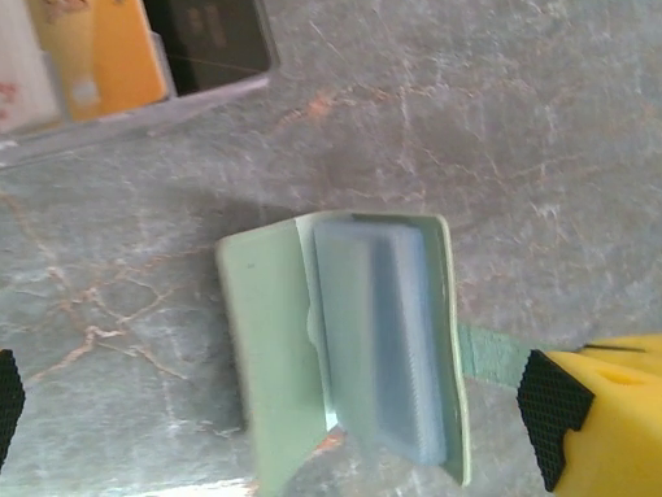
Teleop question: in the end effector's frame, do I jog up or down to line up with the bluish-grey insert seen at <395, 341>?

Down

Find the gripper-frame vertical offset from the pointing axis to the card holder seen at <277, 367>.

Down by 9.6 centimetres

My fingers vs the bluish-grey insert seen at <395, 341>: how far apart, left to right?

Right by 4.9 centimetres

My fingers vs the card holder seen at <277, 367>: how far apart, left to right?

Right by 0.3 centimetres

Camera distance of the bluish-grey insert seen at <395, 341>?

About 19.8 centimetres

